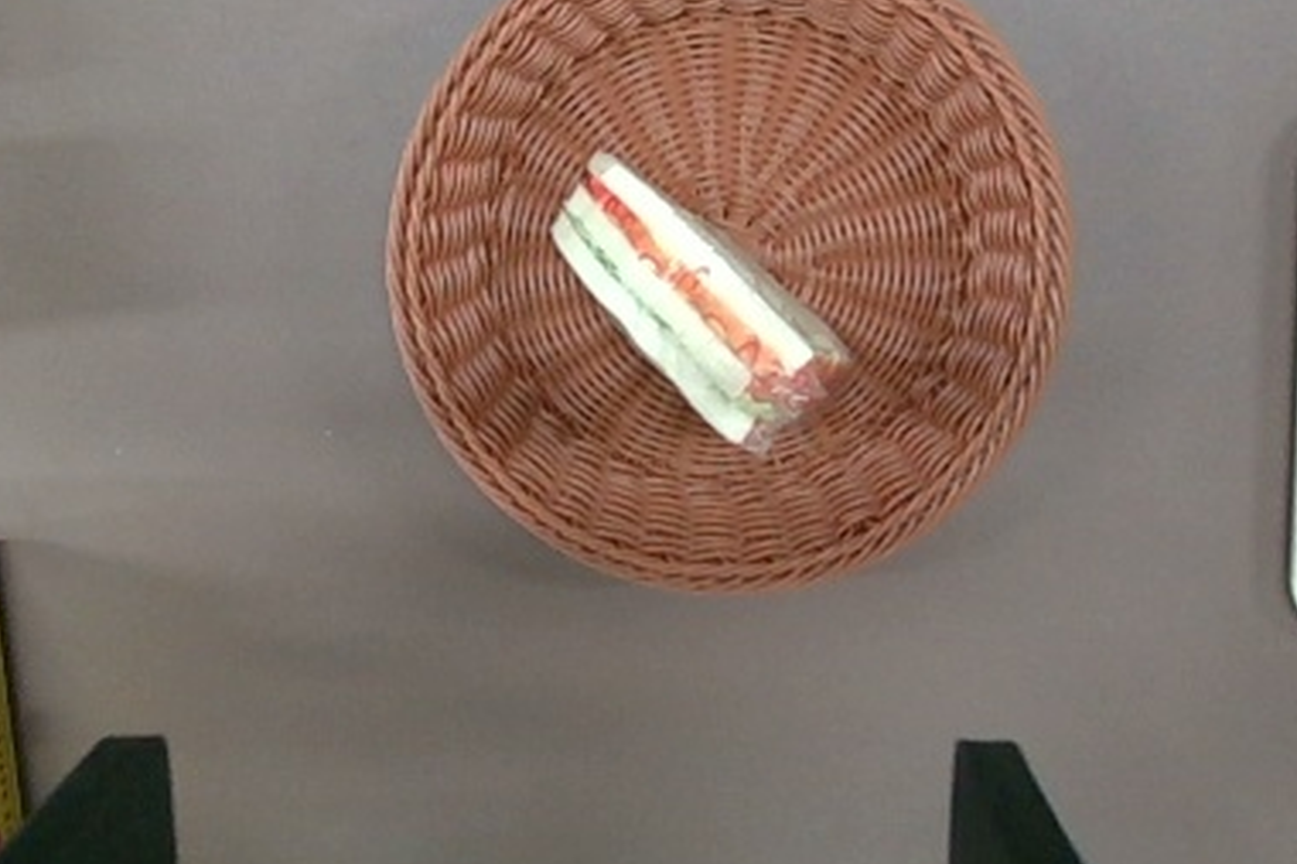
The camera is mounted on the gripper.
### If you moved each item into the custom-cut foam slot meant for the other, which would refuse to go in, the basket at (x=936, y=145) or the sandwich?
the basket

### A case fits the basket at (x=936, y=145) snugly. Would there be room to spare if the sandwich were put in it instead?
yes

